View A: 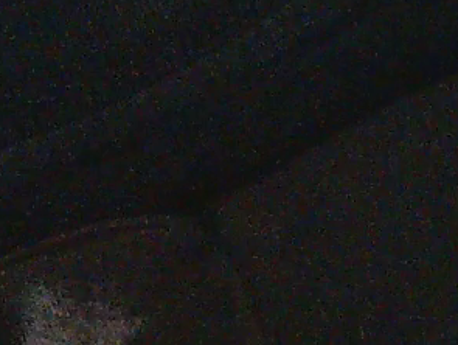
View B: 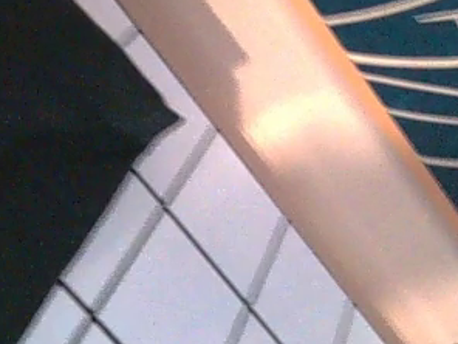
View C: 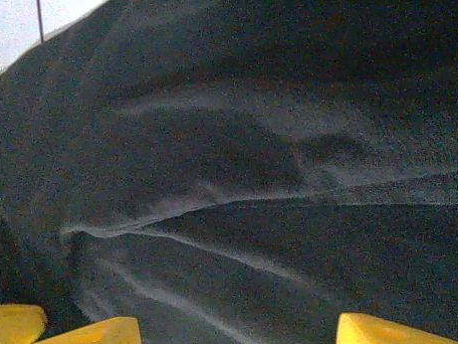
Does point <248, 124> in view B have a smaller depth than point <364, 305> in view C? no
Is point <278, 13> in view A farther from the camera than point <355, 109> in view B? no
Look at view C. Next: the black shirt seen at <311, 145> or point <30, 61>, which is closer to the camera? black shirt seen at <311, 145>
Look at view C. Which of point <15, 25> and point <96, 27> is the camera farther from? point <15, 25>
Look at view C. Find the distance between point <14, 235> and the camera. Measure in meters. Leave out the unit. 0.330
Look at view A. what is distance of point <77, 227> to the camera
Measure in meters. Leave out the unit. 0.090
